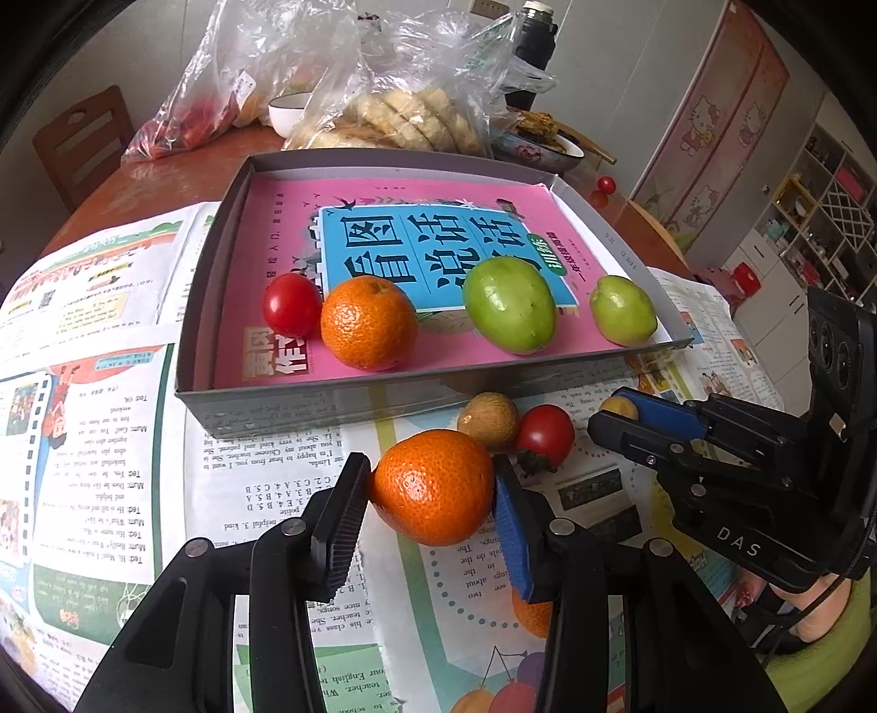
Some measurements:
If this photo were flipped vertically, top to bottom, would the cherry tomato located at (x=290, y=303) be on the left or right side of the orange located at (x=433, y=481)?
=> Left.
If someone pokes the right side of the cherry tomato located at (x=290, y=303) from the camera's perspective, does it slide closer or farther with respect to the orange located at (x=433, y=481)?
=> Farther.
